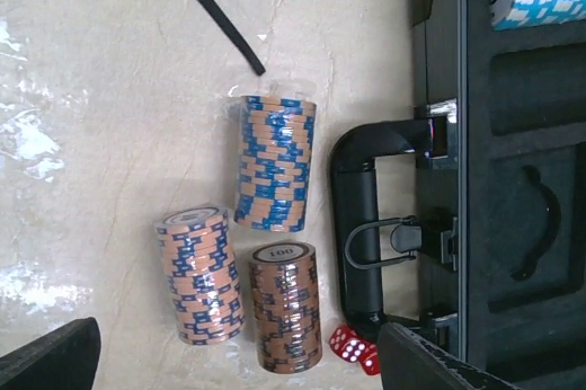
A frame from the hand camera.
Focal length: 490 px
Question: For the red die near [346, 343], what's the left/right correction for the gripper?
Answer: 2.4in right.

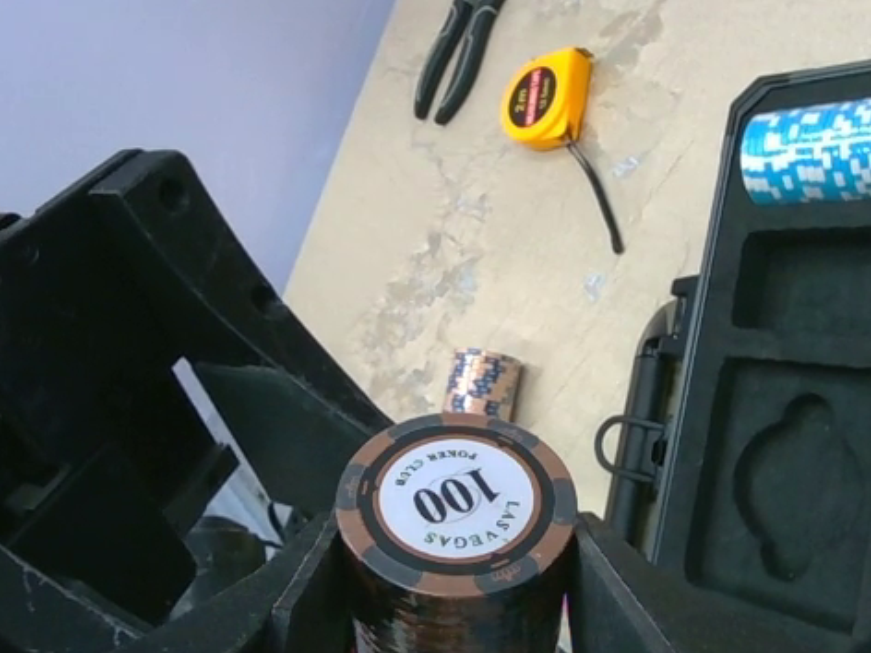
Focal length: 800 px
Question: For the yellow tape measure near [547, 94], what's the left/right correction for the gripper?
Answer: 2.1in right.

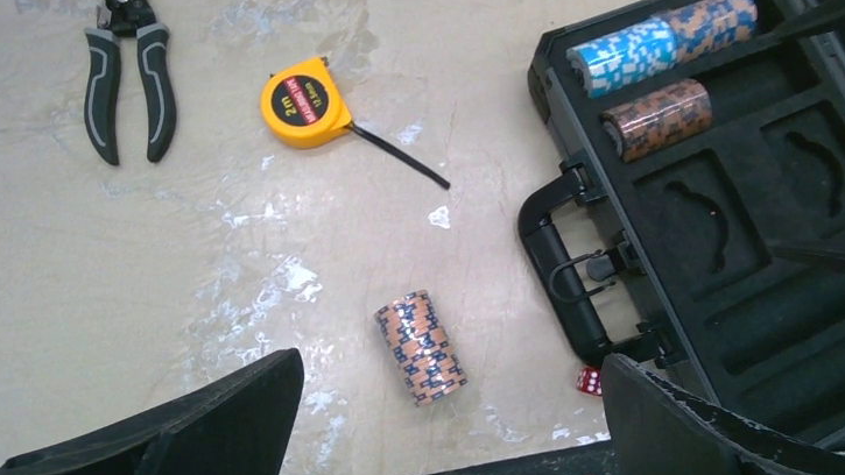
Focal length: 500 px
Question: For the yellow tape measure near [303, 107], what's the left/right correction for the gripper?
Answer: 4.6in left.

